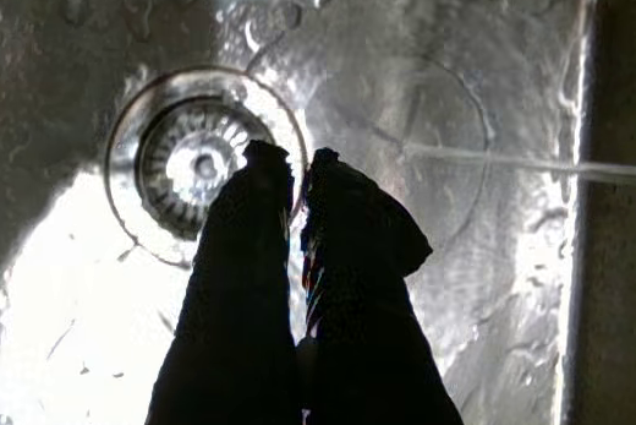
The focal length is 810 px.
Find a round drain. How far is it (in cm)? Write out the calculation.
Pixel: (206, 109)
Edge pixels: (117, 216), (271, 90)
Size in the image = √((271 - 117)² + (216 - 90)²) = 199 px
Real size ≈ 10.9 cm
Depth = focal length × real size / size in the image = 810 × 10.9 / 199 = 44.4 cm
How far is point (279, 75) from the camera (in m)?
0.442
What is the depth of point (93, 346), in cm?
45.9
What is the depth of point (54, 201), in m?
0.439
